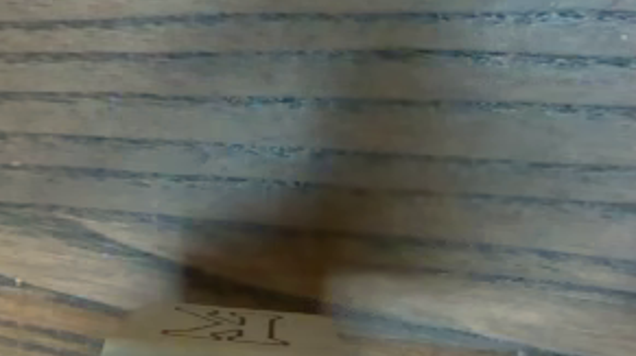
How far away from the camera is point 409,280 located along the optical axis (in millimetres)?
125

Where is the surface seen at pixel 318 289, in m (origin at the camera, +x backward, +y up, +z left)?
(-0.127, -0.020, 0.000)

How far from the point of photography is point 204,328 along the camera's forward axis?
0.315 ft

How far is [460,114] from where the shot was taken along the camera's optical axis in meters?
0.12

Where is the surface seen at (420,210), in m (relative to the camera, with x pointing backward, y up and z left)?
(-0.124, -0.006, -0.017)

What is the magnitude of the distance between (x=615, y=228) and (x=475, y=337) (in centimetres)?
2.8

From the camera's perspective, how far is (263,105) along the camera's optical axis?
0.402 feet

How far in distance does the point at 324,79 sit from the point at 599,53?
0.138ft

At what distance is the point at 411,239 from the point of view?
0.408 ft

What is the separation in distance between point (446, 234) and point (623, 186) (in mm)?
28

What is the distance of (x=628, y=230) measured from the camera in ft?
0.40

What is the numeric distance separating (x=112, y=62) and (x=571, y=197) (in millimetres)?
80

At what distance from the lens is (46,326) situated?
132 millimetres

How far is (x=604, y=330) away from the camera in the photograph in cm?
12.5

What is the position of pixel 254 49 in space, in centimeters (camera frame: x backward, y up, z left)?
(-12.1, 2.2, 1.1)

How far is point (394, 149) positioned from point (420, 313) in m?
0.03

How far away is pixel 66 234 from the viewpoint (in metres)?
0.13
